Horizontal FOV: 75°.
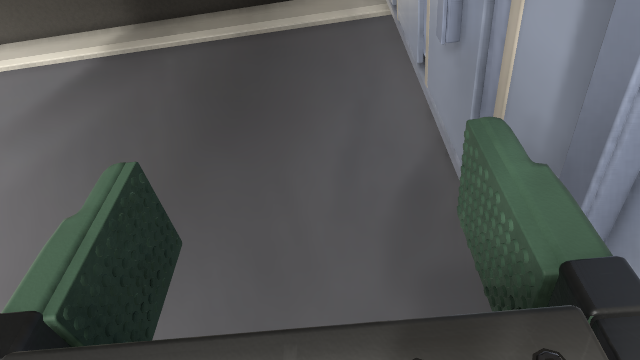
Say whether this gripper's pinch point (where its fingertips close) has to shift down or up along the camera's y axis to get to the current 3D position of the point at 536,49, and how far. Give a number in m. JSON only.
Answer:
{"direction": "up", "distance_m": 0.060}

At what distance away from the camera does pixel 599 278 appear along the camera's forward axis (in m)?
0.071

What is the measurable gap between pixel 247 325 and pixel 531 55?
9.36 inches

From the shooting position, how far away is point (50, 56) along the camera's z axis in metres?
0.722

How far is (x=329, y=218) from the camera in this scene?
1.165 feet

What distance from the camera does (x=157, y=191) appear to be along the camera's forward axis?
1.364 feet

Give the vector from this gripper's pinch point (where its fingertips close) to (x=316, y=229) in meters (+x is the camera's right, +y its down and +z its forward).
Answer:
(0.001, 0.039, 0.217)

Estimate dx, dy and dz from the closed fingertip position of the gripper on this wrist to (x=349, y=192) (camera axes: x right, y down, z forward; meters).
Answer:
(0.031, 0.009, 0.245)

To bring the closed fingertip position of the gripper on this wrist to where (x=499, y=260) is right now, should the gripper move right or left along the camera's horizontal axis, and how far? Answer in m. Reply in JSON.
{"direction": "right", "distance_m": 0.046}

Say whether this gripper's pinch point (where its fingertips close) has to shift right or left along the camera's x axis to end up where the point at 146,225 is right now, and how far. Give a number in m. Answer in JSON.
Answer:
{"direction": "left", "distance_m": 0.048}

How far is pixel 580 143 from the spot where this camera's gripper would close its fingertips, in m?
0.088

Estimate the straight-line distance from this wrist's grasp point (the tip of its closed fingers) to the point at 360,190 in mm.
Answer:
248

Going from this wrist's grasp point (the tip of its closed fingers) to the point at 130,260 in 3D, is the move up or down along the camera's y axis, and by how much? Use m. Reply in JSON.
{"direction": "down", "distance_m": 0.019}

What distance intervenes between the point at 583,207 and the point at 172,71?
0.608 m

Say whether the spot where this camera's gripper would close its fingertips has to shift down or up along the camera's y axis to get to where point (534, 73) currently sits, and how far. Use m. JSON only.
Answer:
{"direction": "up", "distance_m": 0.050}

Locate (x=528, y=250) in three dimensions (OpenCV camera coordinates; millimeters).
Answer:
(41, 14, 81)

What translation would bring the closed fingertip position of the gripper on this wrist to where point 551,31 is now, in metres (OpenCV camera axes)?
(0.097, -0.062, 0.036)

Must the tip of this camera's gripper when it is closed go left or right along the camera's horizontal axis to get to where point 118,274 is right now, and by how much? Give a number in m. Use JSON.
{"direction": "left", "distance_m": 0.047}

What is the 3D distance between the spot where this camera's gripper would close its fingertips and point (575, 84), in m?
0.109

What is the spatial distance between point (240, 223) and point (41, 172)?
0.272 meters
